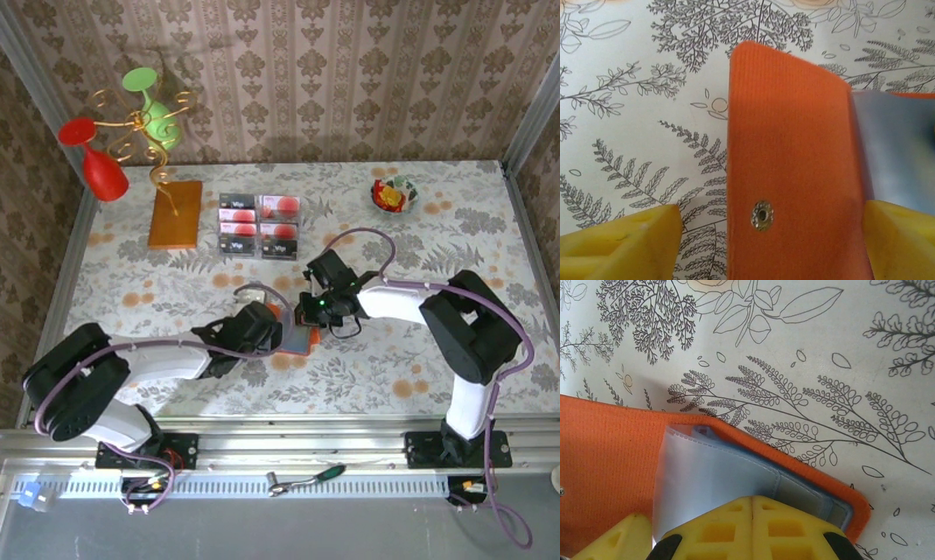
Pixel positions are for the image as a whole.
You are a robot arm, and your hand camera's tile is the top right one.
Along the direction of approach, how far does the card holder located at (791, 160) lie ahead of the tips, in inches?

0.8 in in the pointing direction.

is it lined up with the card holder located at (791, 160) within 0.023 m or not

Yep

